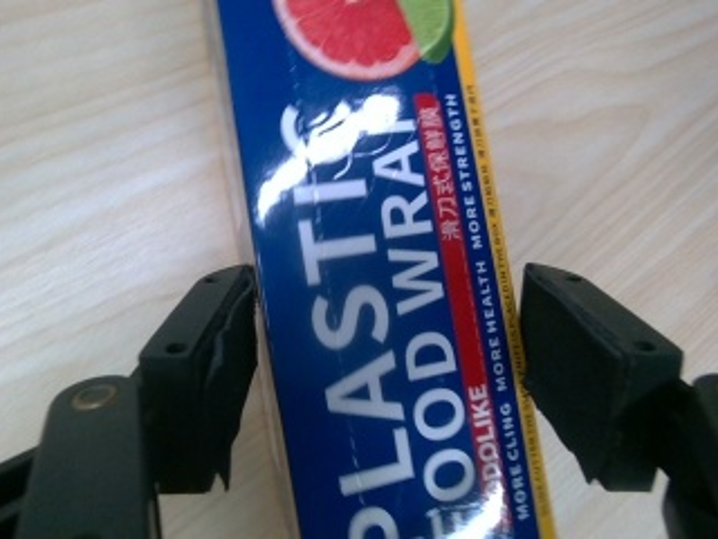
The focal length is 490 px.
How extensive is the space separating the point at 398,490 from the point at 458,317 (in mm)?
32

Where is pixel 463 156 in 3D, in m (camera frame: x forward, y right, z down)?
(0.094, 0.020, -0.022)

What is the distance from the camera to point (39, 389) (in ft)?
0.378

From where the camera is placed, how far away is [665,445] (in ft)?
0.233

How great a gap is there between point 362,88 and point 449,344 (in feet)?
0.164

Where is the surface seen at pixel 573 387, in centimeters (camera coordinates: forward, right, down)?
(8.1, 3.5, 1.9)

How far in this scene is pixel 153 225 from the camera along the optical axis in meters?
0.126

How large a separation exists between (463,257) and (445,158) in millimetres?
19

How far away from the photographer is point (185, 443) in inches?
2.75

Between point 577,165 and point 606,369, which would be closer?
point 606,369

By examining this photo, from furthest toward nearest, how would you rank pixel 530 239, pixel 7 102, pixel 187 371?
pixel 530 239, pixel 7 102, pixel 187 371

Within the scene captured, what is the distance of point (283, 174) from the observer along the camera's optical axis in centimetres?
8.6

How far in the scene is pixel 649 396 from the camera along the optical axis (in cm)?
7.0

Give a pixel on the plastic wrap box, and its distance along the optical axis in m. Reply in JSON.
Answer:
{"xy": [382, 295], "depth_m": 0.087}

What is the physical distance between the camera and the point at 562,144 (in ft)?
0.564

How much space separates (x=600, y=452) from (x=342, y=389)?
1.63 inches

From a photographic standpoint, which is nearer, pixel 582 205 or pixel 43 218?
pixel 43 218

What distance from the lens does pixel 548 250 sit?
16.7 centimetres
